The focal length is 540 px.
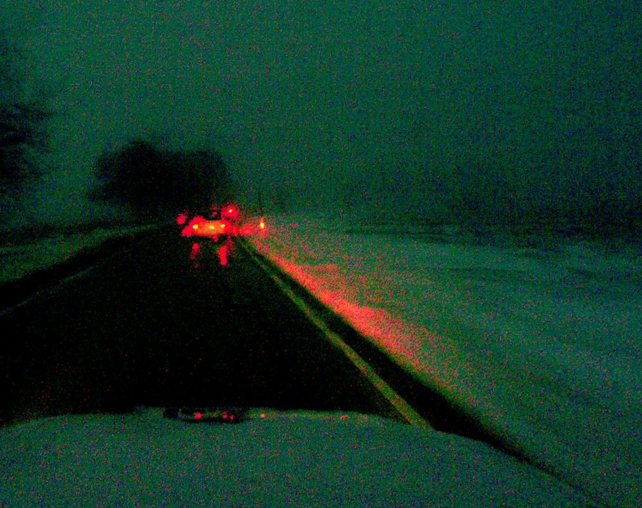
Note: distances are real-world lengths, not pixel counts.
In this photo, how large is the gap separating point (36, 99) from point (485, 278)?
1138 cm

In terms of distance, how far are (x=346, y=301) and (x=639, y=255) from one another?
506 inches

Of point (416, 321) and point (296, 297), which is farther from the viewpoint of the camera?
point (296, 297)

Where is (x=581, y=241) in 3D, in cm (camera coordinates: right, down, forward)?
(924, -59, 2275)

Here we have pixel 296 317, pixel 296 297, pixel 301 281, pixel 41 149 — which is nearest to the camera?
pixel 296 317

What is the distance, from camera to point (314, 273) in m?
11.4

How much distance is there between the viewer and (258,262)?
48.0 ft

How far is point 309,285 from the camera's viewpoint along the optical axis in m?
10.4

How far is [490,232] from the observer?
2750 cm

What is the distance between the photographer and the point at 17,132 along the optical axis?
13.0 meters

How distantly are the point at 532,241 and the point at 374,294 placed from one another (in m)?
15.6

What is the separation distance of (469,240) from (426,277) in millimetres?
12483

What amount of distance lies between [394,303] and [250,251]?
32.4ft

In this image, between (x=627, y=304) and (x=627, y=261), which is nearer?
(x=627, y=304)

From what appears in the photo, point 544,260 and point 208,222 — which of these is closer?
point 544,260

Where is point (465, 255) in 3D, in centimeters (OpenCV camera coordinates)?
(409, -4, 1776)

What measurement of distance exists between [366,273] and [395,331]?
17.3 feet

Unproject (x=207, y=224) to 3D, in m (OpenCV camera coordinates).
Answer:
(-5.15, -1.29, 23.45)

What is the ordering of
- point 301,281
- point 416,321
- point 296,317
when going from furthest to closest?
point 301,281, point 296,317, point 416,321

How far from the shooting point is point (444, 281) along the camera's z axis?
11.4m

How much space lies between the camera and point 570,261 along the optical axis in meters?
16.2

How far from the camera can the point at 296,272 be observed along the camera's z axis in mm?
12049

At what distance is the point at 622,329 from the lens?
7.73 meters
